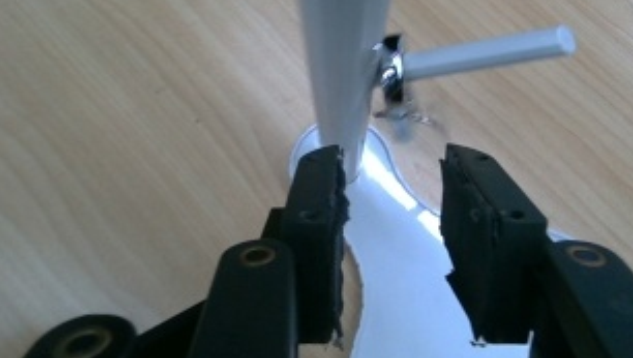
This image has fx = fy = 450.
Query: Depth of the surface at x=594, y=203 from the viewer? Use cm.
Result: The surface at x=594, y=203 is at a depth of 24.8 cm.
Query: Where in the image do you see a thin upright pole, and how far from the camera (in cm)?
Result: x=348, y=11, 9.5 cm
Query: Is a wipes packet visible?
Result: No.
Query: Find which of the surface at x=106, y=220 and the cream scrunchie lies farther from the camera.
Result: This image doesn't seem to have a cream scrunchie in it.
